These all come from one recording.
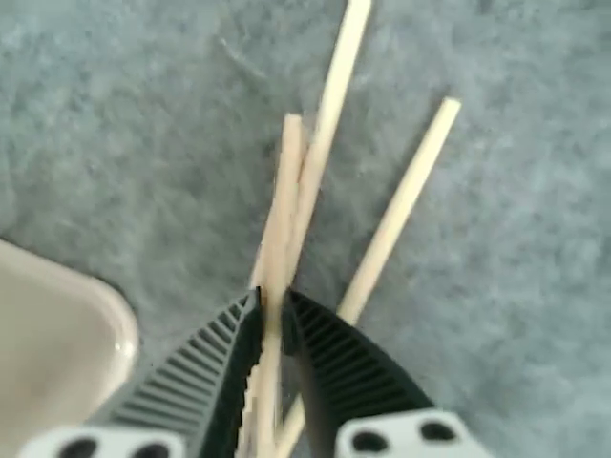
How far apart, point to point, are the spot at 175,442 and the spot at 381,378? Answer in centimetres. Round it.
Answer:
4cm.
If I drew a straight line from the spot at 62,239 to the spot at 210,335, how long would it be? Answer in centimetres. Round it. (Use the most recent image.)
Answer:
9cm.
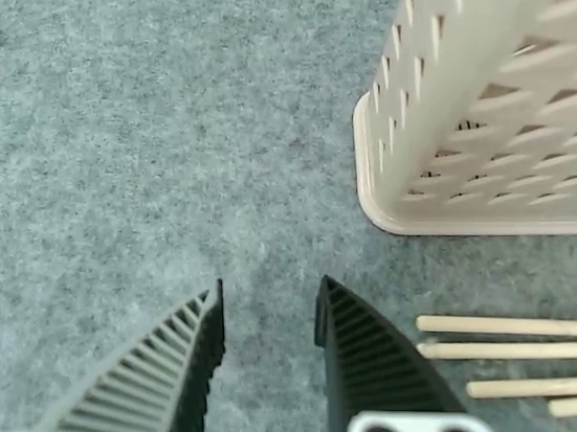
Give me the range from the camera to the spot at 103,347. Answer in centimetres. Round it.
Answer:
17cm.
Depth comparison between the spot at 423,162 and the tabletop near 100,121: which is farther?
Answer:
The tabletop near 100,121.
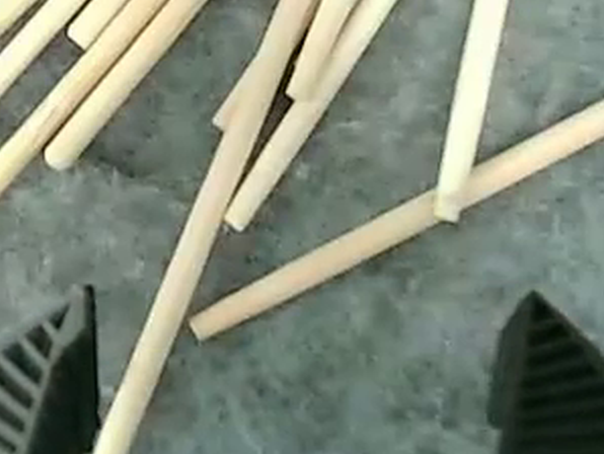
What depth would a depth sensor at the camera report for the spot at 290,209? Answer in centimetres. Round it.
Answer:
16cm.
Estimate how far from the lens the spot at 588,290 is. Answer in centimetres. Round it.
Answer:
16cm.
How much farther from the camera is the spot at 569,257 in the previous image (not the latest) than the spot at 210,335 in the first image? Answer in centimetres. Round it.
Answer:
8cm.
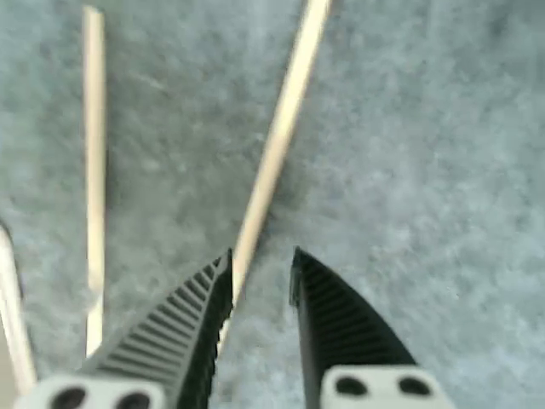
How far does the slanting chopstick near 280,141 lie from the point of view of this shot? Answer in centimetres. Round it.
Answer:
14cm.
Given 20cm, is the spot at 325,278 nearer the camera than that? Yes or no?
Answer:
Yes.
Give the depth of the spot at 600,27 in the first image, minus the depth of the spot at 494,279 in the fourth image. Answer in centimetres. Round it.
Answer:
-2cm.
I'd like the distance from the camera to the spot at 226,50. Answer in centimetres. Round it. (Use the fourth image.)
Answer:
13cm.
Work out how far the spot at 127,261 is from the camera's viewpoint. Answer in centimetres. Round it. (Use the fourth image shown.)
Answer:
16cm.
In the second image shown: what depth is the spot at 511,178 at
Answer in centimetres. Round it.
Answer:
14cm.
